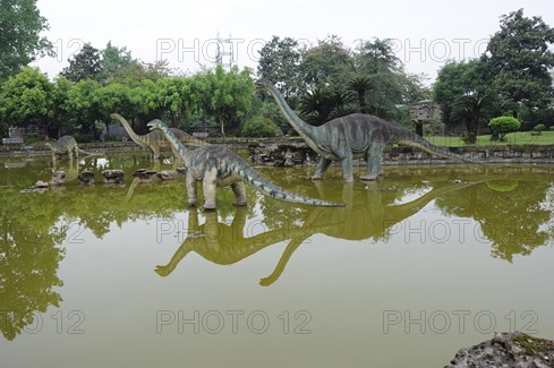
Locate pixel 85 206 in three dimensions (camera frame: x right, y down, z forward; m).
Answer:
(-3.40, 0.40, 7.60)

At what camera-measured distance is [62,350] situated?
109 inches

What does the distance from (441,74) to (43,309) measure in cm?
3331

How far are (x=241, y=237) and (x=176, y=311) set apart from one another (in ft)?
7.20

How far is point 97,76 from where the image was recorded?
36832 millimetres

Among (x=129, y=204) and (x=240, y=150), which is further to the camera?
(x=240, y=150)

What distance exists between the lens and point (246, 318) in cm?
319

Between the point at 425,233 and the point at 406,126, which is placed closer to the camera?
the point at 425,233

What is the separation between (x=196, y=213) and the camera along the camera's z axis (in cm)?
680

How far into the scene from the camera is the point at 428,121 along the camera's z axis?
83.8ft

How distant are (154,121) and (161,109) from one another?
1953 centimetres

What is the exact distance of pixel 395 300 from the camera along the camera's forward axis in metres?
3.49

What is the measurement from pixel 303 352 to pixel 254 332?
1.41 feet

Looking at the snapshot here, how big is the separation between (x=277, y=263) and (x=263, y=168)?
29.0 ft

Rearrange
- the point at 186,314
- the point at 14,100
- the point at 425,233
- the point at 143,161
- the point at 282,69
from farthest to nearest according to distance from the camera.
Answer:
the point at 282,69, the point at 14,100, the point at 143,161, the point at 425,233, the point at 186,314

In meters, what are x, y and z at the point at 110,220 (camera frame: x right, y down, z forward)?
(-2.56, 0.55, 6.58)

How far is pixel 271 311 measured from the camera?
329 centimetres

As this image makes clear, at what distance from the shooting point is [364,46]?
26.2 meters

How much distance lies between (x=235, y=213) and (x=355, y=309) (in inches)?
147

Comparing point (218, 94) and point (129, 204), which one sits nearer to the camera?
point (129, 204)

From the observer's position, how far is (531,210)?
22.8ft

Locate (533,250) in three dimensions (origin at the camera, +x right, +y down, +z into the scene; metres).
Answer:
(2.80, 0.73, 4.82)

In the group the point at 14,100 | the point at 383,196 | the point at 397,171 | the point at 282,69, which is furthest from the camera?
the point at 282,69
